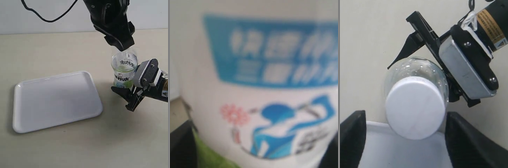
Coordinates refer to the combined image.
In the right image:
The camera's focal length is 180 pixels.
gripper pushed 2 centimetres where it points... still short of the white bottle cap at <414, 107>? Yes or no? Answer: No
